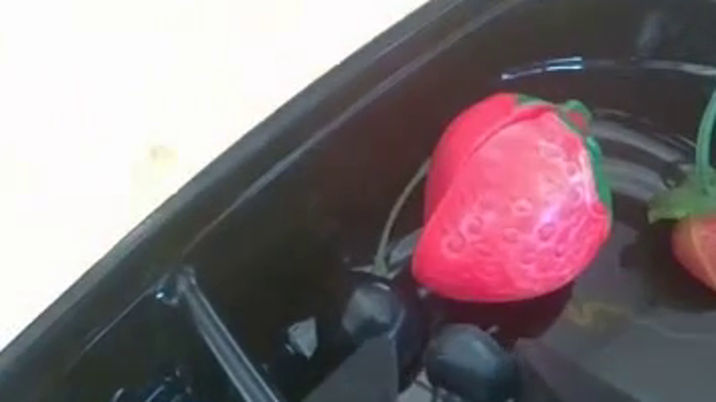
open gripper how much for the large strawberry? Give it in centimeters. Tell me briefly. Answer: The large strawberry measures 3.9 cm across.
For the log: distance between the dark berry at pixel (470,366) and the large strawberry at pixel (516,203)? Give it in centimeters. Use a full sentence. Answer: The straight-line distance between the dark berry and the large strawberry is 3.4 cm.
